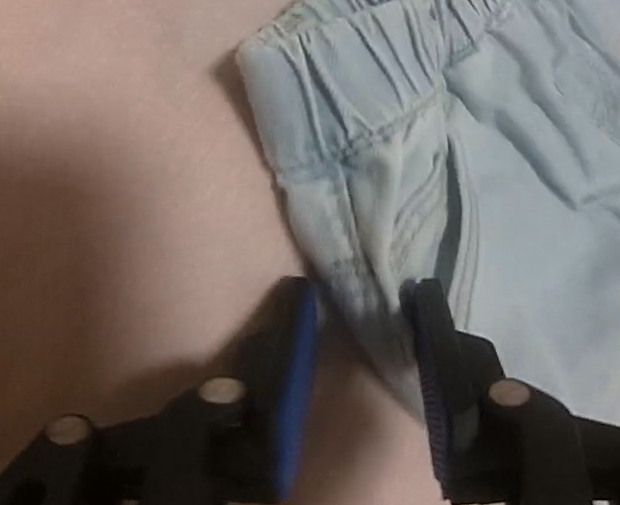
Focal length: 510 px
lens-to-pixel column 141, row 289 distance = 0.104 m.
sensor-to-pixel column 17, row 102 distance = 0.093 m.
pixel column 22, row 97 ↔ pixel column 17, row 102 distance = 0.002 m.
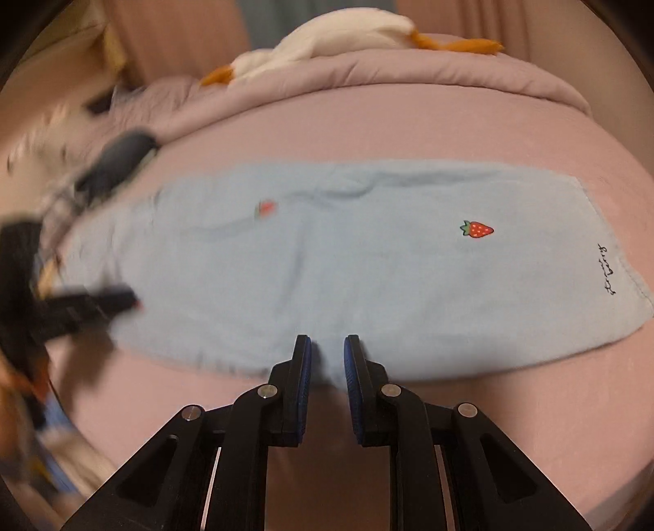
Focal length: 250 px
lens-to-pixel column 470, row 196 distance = 0.141 m.
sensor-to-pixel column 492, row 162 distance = 0.156 m.
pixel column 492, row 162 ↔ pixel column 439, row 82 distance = 0.337 m.
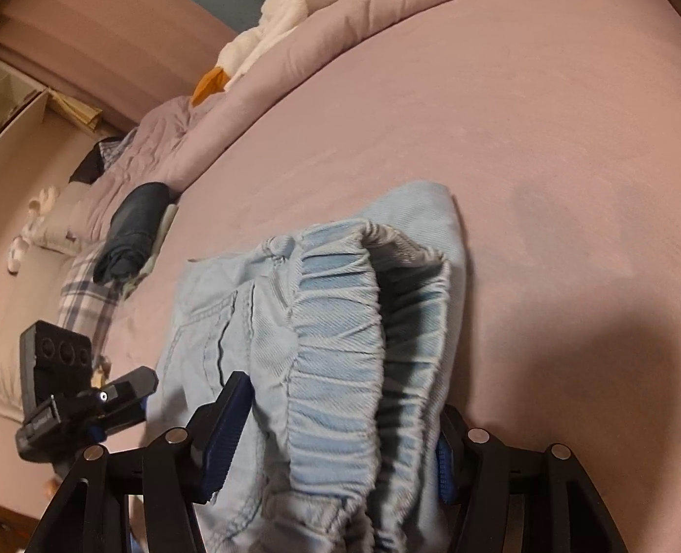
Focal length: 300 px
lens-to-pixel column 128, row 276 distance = 0.486 m.
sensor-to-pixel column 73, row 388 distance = 0.179 m.
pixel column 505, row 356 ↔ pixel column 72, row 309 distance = 0.844 m.
